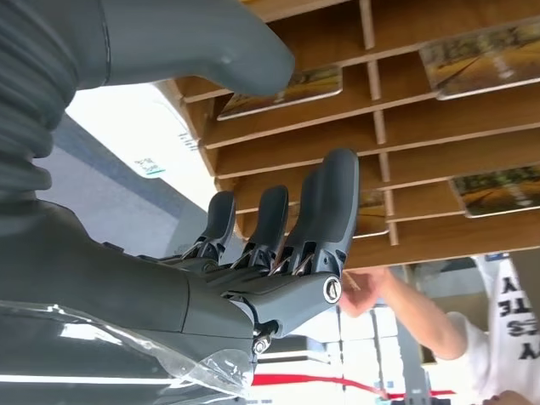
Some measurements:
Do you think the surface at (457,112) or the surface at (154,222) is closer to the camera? surface at (457,112)
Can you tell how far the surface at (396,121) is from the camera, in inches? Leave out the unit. 8.0
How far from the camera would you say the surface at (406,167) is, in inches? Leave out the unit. 8.4
